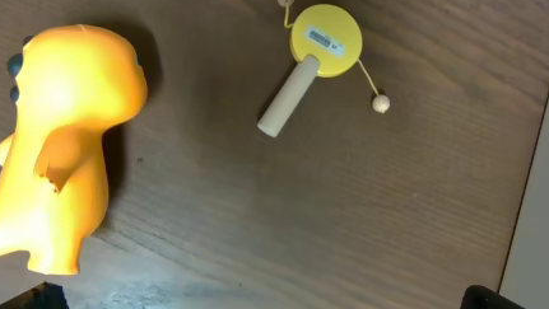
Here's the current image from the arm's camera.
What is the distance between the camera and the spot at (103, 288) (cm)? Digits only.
26.4

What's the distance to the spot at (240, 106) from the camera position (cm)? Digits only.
28.3

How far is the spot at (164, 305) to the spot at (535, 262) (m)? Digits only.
0.248

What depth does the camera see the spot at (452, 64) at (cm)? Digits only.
30.8

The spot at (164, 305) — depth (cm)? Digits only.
26.9

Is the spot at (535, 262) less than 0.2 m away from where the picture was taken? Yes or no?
no

